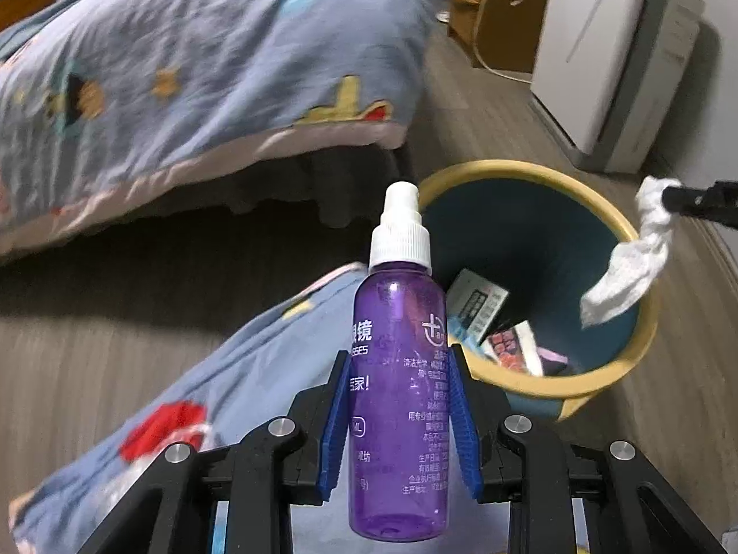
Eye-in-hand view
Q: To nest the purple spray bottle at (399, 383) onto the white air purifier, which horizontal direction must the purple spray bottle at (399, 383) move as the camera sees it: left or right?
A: right
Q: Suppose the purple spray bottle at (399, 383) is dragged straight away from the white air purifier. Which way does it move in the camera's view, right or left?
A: left
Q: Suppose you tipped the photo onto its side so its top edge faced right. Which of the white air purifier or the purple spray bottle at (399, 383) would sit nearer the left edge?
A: the purple spray bottle
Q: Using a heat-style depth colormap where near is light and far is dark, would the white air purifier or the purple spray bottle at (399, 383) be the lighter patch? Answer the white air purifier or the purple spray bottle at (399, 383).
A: the purple spray bottle
